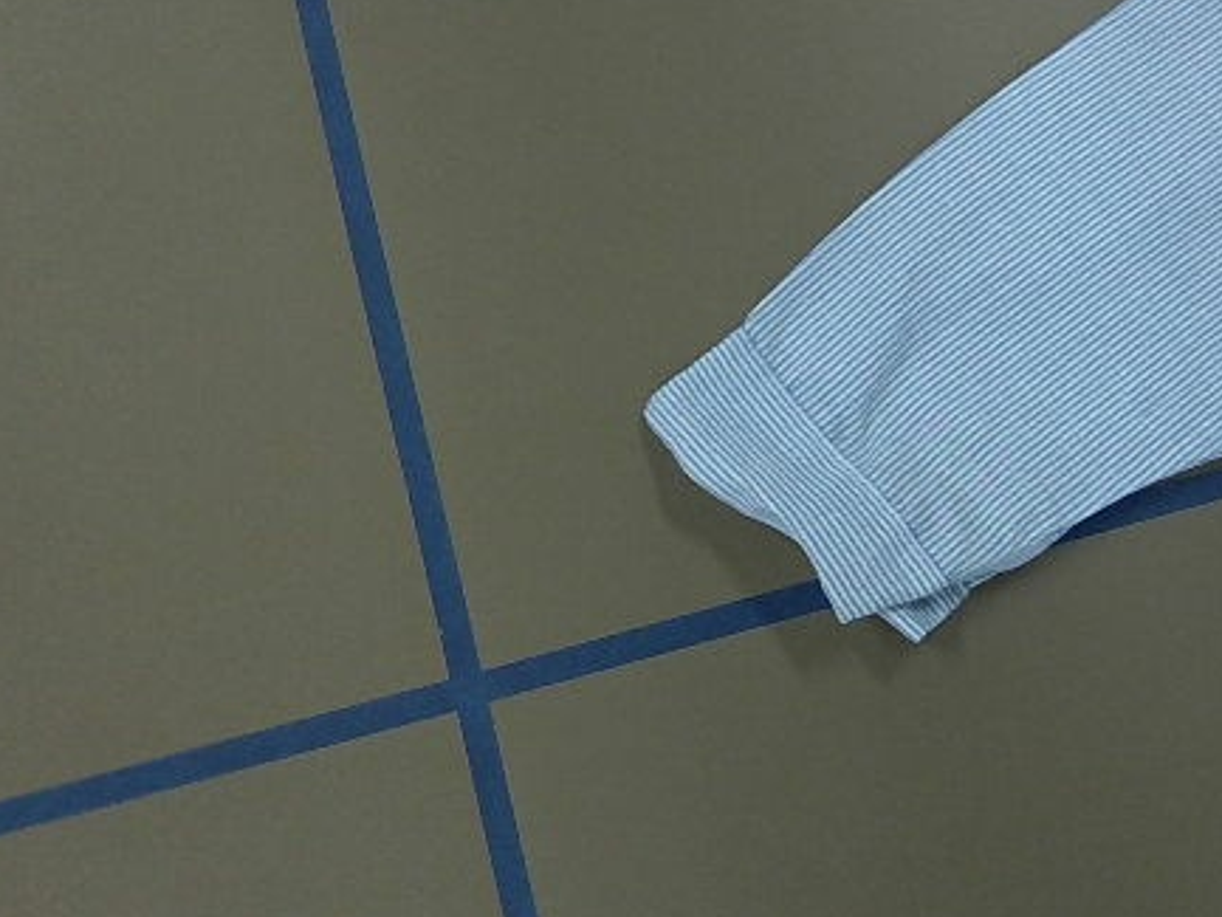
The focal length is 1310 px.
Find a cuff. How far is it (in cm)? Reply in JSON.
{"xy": [737, 433], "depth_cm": 42.6}
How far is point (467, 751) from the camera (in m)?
0.41
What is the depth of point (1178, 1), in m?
0.46
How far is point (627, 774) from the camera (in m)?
0.41
